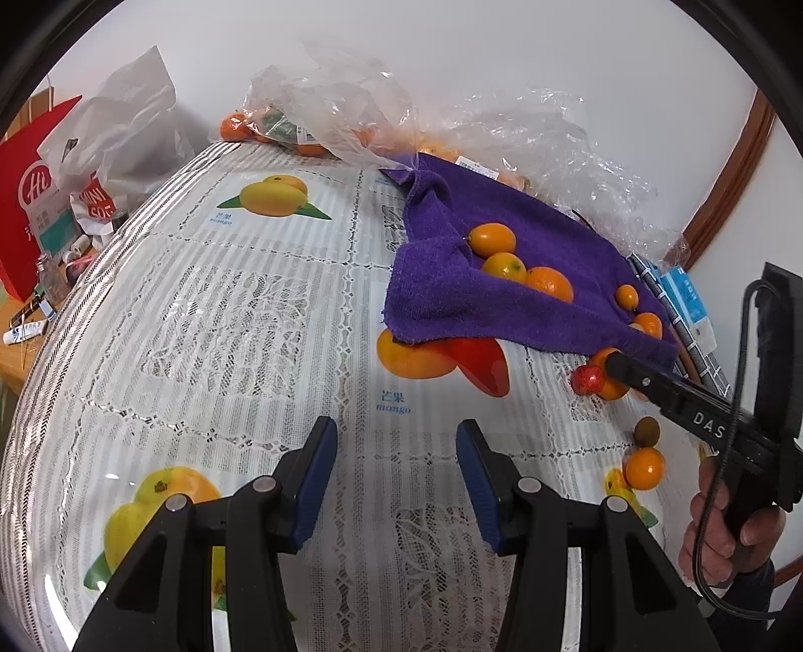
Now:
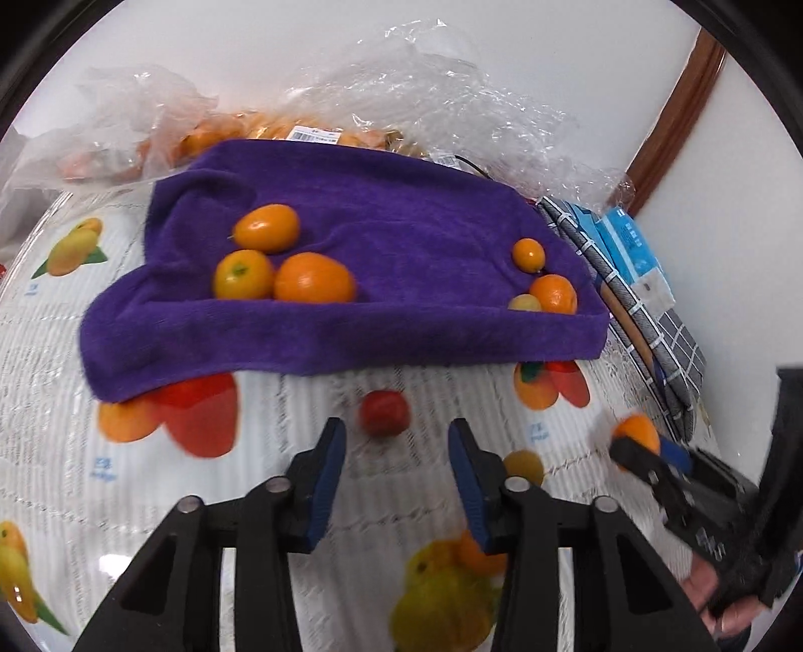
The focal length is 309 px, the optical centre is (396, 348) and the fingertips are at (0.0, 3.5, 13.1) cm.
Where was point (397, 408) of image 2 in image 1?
[600, 377]
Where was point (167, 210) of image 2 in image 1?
[421, 198]
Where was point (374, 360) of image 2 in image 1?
[579, 348]
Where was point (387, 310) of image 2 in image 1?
[593, 316]
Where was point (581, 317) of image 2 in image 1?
[666, 343]
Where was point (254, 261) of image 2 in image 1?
[521, 263]
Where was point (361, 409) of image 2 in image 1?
[571, 378]
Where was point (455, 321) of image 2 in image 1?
[617, 331]
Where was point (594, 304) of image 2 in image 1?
[669, 338]
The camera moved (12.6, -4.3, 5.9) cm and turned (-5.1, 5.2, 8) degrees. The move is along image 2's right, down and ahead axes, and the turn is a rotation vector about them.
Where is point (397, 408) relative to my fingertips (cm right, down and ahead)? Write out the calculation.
Same point in image 1: (600, 377)
Lens distortion: too large to triangulate
Depth ≈ 13.6 cm
Right of the camera = (x - centre x) · depth / focal length = (397 - 396) · 13.6 / 309 = 0.0 cm
Down from the camera = (y - centre y) · depth / focal length = (408 - 348) · 13.6 / 309 = 2.6 cm
From the fingertips = (right, down, depth) - fingertips = (0.0, 2.6, 13.6) - (0.0, 3.5, 13.1) = (0.0, -0.9, 0.5) cm
Would the fingertips close on that exact spot? maybe
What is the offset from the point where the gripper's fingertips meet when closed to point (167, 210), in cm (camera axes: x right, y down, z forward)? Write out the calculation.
Same point in image 1: (421, 198)
Lens distortion: too large to triangulate
Depth ≈ 13.8 cm
Right of the camera ≈ -14.2 cm
Down from the camera ≈ -8.6 cm
From the fingertips = (right, down, depth) - fingertips = (-14.2, -8.6, 13.8) - (0.0, 3.5, 13.1) = (-14.2, -12.1, 0.7) cm
Would the fingertips close on that exact spot? no
